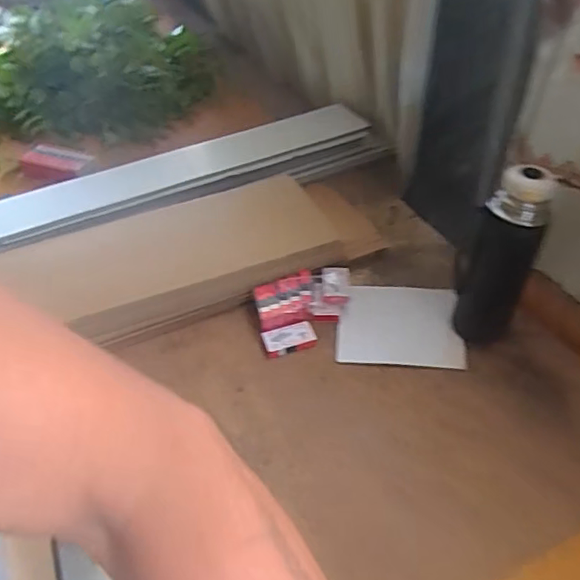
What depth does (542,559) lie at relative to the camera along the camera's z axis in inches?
21.64

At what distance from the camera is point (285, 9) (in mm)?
1390

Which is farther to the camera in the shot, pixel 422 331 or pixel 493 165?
pixel 493 165

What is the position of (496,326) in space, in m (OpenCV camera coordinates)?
(0.274, 0.049, 0.727)

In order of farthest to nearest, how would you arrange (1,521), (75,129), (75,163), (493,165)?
(75,129)
(75,163)
(493,165)
(1,521)

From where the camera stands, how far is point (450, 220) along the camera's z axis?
3.222 ft

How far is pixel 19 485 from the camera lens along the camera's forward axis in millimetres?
191

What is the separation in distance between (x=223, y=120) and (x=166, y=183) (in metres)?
0.355

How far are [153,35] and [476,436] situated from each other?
119.9 centimetres

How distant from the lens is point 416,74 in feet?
2.974

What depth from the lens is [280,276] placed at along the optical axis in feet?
2.663

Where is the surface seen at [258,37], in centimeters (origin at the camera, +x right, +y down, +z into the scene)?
(-8.8, -70.9, 154.0)

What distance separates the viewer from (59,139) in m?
1.165

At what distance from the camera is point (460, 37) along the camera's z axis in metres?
0.813

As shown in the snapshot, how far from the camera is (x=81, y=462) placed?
0.655 ft

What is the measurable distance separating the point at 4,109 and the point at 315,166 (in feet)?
2.364

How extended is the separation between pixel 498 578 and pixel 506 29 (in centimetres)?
67.8

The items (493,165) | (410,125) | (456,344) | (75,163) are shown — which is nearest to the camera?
(456,344)

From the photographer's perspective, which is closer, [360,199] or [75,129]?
[360,199]

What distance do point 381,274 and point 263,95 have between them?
0.705 m

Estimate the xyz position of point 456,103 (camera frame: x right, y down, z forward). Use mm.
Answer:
(265, -297, 872)

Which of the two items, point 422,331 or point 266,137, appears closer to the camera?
point 422,331

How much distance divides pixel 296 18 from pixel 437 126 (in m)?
0.664
